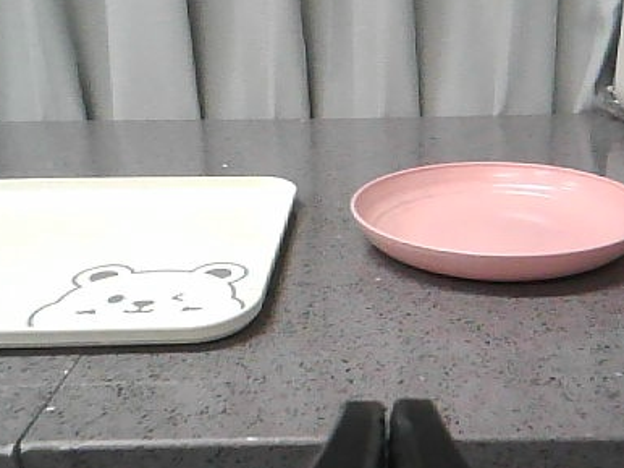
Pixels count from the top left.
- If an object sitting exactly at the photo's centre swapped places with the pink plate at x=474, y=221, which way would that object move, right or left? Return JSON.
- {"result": "right"}
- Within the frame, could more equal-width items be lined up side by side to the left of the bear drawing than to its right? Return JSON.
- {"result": "no"}
